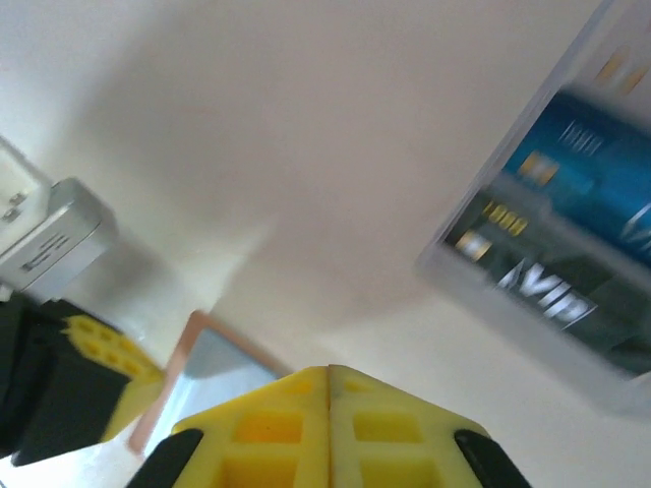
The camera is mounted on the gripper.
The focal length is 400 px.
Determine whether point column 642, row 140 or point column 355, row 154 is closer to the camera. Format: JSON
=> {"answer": "point column 642, row 140"}
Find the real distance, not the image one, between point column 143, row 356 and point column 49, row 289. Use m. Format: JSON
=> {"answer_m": 0.084}
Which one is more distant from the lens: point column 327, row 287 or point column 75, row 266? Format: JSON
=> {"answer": "point column 327, row 287"}
